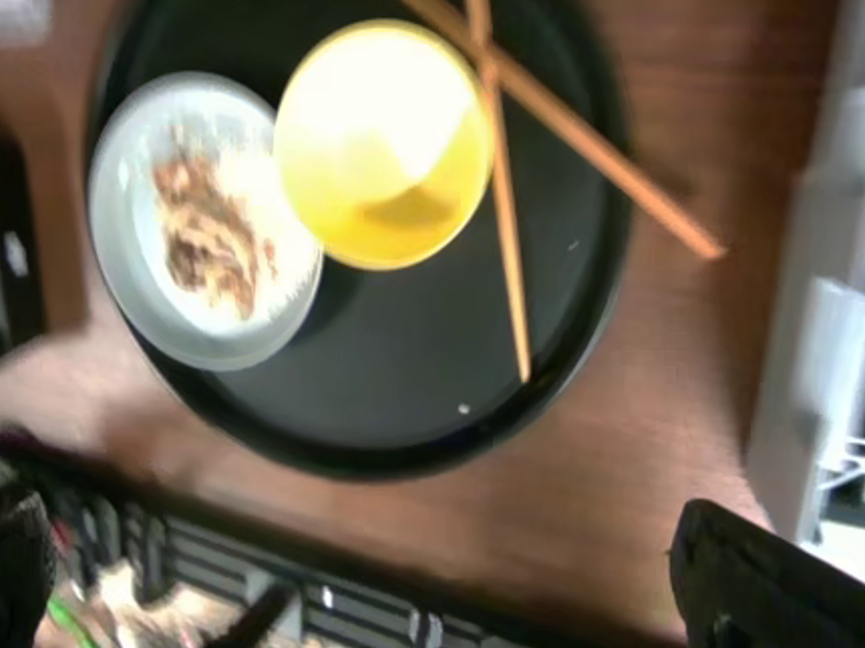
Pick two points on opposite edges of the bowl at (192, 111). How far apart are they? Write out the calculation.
Physical size ≈ 19.6 cm
Edge pixels: (148, 84), (248, 364)
Apparent size = √((248 - 148)² + (364 - 84)²) = 297 px
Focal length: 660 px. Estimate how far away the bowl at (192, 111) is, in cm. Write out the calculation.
Depth = focal length × physical size / apparent size = 660 × 19.6 / 297 = 43.6 cm
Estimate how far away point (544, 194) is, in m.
0.350
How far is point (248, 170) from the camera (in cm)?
41.9
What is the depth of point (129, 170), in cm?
44.8
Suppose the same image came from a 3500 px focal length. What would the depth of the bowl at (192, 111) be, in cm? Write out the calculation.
Depth = focal length × physical size / apparent size = 3500 × 19.6 / 297 = 231.0 cm
